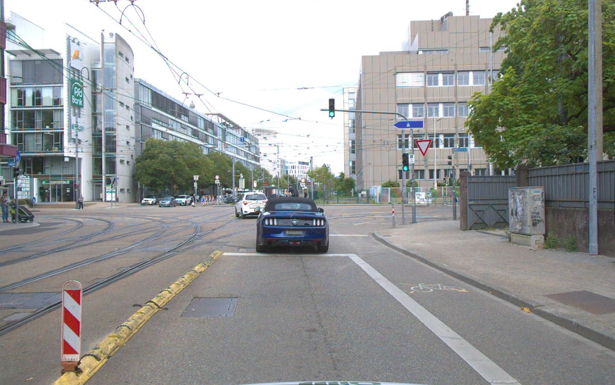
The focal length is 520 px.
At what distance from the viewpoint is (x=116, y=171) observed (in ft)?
260

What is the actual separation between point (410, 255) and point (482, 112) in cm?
1011

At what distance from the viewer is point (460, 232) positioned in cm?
1704

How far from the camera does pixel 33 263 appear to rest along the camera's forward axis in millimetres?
11638

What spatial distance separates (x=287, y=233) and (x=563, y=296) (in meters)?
6.74

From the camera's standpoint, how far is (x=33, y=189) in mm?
77749

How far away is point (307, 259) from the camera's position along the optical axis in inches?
476

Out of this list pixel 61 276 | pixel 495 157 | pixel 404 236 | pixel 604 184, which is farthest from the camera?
pixel 495 157

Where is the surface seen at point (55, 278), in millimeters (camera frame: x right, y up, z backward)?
(-4615, -1533, -9298)

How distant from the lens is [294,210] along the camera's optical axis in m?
13.0

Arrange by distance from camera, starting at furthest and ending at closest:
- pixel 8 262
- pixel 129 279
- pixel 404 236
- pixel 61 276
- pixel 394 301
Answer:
pixel 404 236, pixel 8 262, pixel 61 276, pixel 129 279, pixel 394 301

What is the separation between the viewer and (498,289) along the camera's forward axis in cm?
811

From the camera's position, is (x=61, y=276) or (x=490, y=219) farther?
(x=490, y=219)

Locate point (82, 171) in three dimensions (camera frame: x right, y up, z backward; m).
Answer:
(-35.12, 2.62, -78.99)

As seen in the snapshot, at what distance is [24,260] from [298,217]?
672cm

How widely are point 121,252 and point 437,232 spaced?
10.2 m

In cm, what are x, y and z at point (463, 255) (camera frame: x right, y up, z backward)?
(345, -144, -1181)

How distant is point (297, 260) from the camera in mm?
11872

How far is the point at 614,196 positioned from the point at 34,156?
8213cm

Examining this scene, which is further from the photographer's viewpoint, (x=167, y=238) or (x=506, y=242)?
(x=167, y=238)

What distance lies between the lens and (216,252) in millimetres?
12645

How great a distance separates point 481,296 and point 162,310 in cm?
462

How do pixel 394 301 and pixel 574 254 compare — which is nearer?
pixel 394 301
